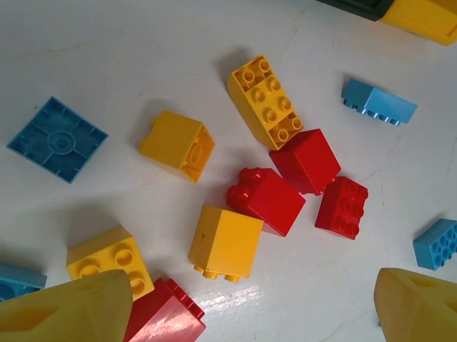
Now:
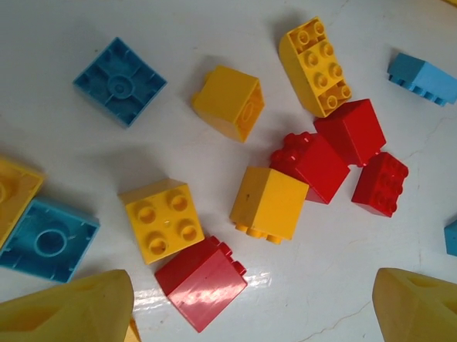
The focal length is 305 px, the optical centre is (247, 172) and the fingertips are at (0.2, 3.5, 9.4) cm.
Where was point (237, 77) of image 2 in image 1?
[181, 122]
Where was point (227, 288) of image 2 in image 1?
[185, 332]
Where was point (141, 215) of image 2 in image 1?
[84, 274]
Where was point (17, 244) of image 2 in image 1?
out of view
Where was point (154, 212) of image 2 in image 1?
[98, 270]
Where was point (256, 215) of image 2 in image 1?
[210, 257]
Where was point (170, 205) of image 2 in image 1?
[114, 260]
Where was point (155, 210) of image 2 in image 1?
[99, 268]
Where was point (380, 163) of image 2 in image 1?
[339, 188]
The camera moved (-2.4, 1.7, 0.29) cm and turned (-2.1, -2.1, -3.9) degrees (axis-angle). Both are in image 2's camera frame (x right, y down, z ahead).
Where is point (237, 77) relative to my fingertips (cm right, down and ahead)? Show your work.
In image 1: (181, 122)
Lens distortion: small
With the camera's turn undone = (181, 122) rotated by (2.1, 2.1, 3.9) degrees = (196, 107)
Parallax in x = 196 - 237 = -41 px
Pixels from centre = 196 - 247 = -51 px
Depth = (focal length * move right - pixels from centre * move ahead) / parallax = (305 * (-2.4) - (-51) * 0.29) / (-41) = (-732 - (-14.79)) / (-41) = -717.21 / (-41) = 17.5 cm
Right of the camera = (x - centre x) * depth / focal length = (237 - 247) * 17.5 / 305 = -0.6 cm
Down from the camera = (y - centre y) * depth / focal length = (77 - 172) * 17.5 / 305 = -5.5 cm
Offset = (right, down, depth) - fingertips = (-0.6, -5.5, 17.5) - (0.2, 3.5, 9.4) = (-0.8, -9.0, 8.1) cm
Between the fingers? no
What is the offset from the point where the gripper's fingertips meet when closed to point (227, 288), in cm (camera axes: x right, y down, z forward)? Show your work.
In image 1: (185, 332)
Lens distortion: small
With the camera's turn undone = (185, 332) rotated by (2.1, 2.1, 3.9) degrees = (187, 313)
Parallax in x = 187 - 227 = -40 px
Pixels from centre = 187 - 247 = -60 px
Depth = (focal length * move right - pixels from centre * move ahead) / parallax = (305 * (-2.4) - (-60) * 0.29) / (-40) = (-732 - (-17.4)) / (-40) = -714.6 / (-40) = 17.9 cm
Right of the camera = (x - centre x) * depth / focal length = (227 - 247) * 17.9 / 305 = -1.2 cm
Down from the camera = (y - centre y) * depth / focal length = (288 - 172) * 17.9 / 305 = 6.8 cm
Offset = (right, down, depth) - fingertips = (-1.2, 6.8, 17.9) - (0.2, 3.5, 9.4) = (-1.4, 3.3, 8.5) cm
Between the fingers? no
